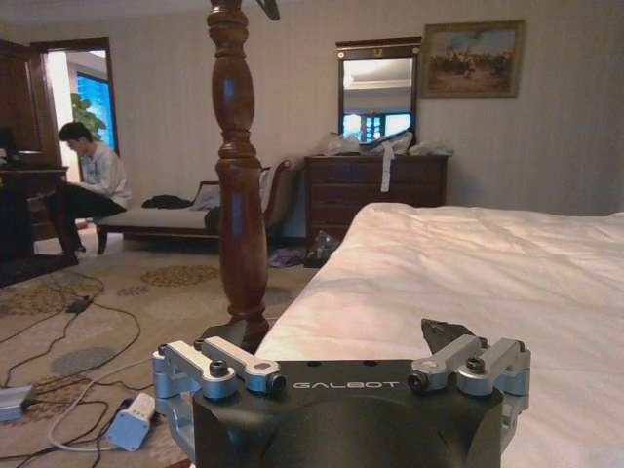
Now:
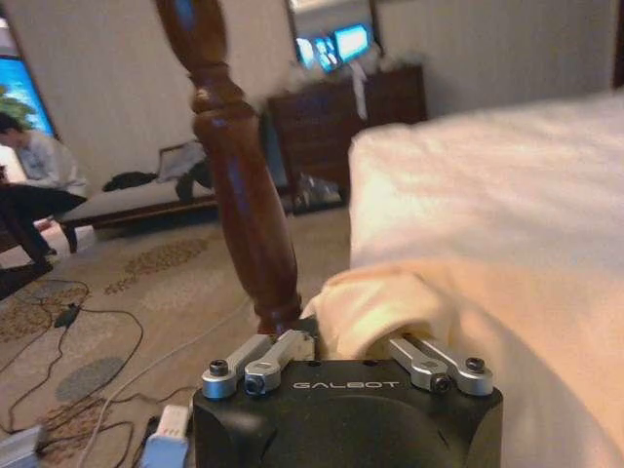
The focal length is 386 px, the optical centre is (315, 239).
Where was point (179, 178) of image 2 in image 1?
[210, 210]
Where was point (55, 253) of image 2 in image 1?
[84, 250]
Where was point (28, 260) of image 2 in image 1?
[60, 251]
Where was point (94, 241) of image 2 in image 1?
[120, 248]
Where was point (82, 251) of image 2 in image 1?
[108, 254]
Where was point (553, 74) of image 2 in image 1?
[570, 190]
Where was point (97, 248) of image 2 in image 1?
[122, 255]
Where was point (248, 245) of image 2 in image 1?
[233, 256]
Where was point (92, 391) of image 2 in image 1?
[81, 371]
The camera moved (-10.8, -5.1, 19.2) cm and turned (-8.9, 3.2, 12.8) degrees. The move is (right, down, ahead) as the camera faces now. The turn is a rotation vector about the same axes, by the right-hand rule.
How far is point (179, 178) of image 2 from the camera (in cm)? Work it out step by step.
In image 1: (210, 210)
Lens distortion: small
With the camera's turn undone = (210, 210) rotated by (8.9, -3.2, -12.8) degrees = (173, 176)
Disparity in x = 173 - 179 = -6 px, too small to triangulate
Estimated depth: about 299.3 cm
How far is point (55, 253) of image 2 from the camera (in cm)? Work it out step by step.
In image 1: (84, 250)
Lens distortion: small
With the camera's turn undone = (84, 250) rotated by (8.9, -3.2, -12.8) degrees = (56, 245)
Disparity in y = 245 - 253 = -8 px, too small to triangulate
Estimated depth: about 321.6 cm
